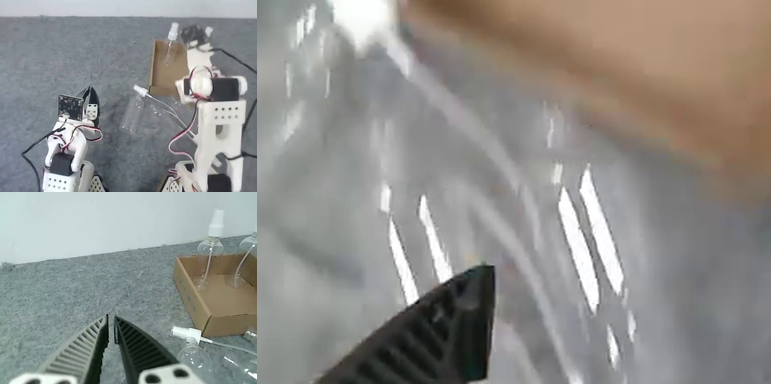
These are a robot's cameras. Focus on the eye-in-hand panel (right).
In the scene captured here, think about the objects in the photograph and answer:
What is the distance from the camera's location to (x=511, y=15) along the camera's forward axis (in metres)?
0.29

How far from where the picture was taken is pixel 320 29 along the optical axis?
291 millimetres

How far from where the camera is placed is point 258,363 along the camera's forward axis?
29.0 centimetres

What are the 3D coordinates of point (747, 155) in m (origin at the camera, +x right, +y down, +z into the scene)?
(0.095, -0.015, 0.288)

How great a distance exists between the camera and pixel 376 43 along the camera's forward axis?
290mm

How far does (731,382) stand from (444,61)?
6.87 inches

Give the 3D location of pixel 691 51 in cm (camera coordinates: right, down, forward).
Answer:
(7.3, -5.8, 29.3)

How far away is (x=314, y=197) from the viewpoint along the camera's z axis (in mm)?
290

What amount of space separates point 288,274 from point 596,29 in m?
0.16

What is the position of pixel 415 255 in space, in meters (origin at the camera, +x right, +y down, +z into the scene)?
(-0.038, 0.025, 0.290)

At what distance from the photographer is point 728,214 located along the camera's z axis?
0.950ft

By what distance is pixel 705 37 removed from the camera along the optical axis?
292 millimetres

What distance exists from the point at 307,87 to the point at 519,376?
0.14m

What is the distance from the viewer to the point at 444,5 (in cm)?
29.5

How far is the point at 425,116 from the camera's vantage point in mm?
290

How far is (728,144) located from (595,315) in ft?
0.29

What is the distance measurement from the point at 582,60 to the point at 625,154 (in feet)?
0.14

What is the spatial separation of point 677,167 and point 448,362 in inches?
7.71
